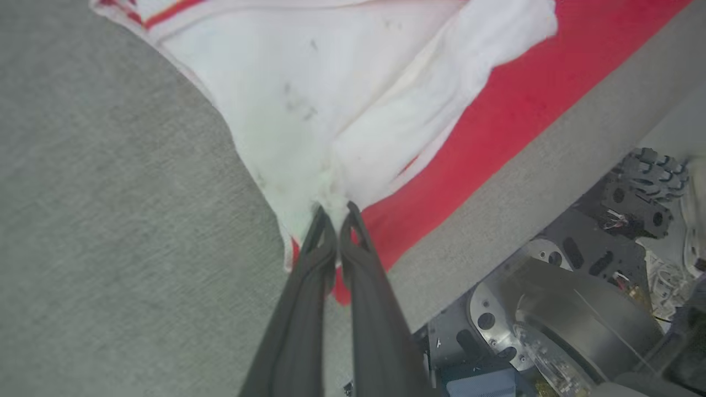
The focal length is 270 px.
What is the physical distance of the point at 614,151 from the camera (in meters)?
0.171

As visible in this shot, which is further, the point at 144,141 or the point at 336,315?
the point at 336,315

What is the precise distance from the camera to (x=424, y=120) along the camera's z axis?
0.125 meters

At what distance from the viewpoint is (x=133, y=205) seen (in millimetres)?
116

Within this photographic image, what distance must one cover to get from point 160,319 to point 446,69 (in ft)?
0.591

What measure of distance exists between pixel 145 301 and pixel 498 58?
0.683 feet

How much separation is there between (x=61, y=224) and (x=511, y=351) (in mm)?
551

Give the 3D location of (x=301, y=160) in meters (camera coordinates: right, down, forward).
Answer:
(-0.023, -0.013, 0.122)

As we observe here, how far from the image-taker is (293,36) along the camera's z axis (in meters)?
0.115

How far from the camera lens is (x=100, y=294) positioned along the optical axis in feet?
0.386

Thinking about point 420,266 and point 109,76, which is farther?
point 420,266

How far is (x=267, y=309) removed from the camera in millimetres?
139

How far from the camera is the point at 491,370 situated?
401 mm

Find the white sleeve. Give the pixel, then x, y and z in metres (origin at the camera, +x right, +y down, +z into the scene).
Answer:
(309, 111), at (-0.020, -0.035, 0.121)

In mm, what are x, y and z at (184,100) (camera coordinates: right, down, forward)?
(-73, -39, 115)

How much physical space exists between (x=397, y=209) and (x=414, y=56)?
7.4 centimetres

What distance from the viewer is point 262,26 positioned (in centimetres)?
11.1

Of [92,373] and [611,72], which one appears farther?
[611,72]
